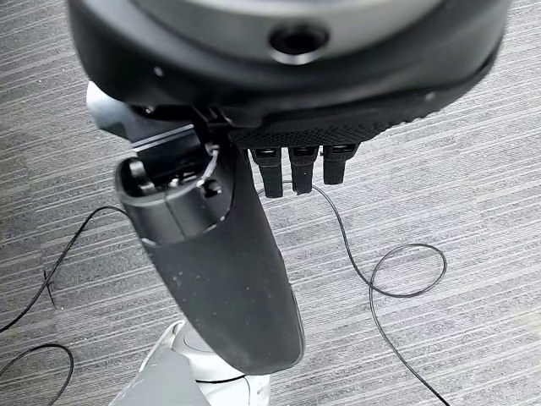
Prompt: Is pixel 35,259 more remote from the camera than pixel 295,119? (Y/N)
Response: Y.

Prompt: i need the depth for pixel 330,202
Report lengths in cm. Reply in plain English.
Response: The depth of pixel 330,202 is 56.4 centimetres.

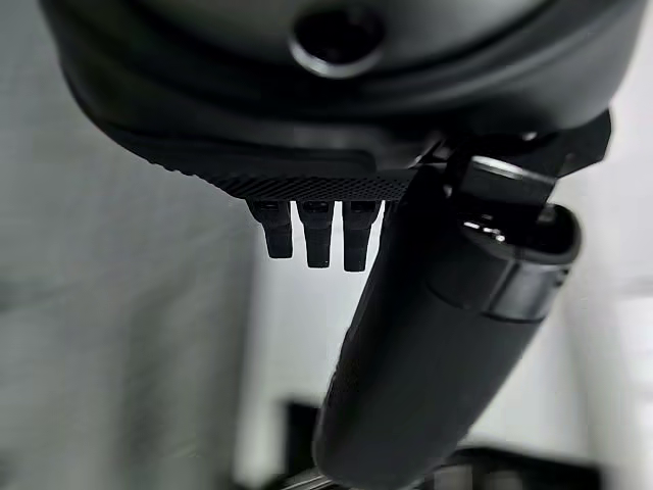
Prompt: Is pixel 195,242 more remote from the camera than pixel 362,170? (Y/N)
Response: Y.

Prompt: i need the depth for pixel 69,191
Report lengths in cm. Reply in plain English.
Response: The depth of pixel 69,191 is 56.1 centimetres.

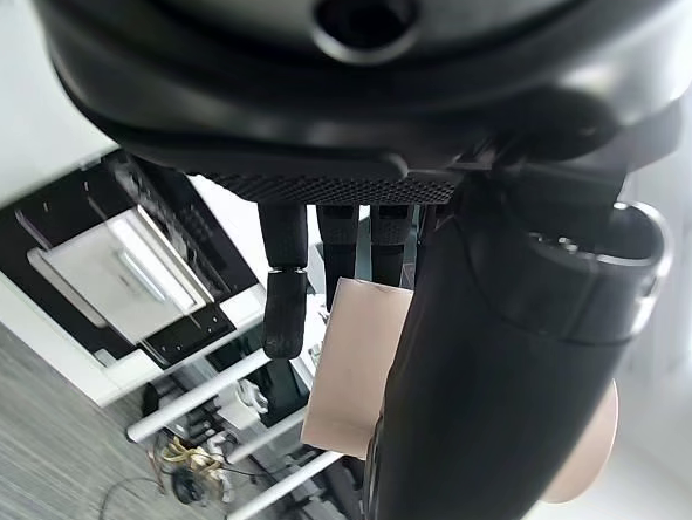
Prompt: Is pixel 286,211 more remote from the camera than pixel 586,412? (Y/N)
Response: Y.

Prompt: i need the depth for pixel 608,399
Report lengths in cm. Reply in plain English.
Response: The depth of pixel 608,399 is 13.0 centimetres.

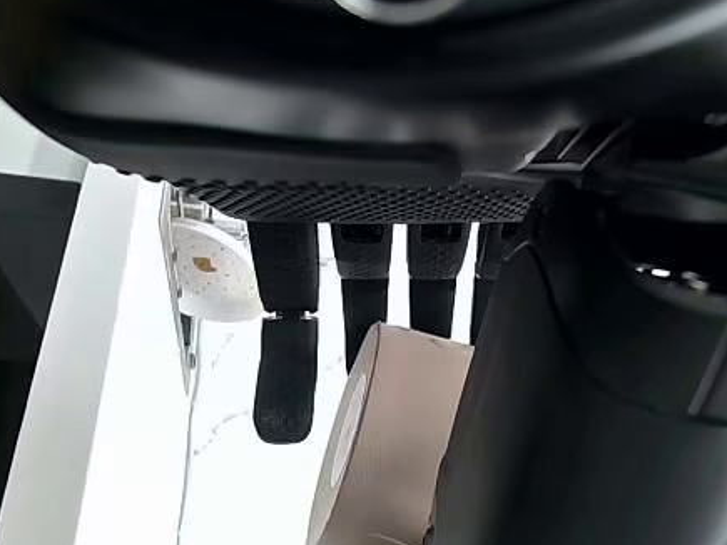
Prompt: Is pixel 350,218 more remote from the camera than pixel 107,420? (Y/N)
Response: N.

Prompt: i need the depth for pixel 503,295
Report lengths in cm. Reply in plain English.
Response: The depth of pixel 503,295 is 7.6 centimetres.

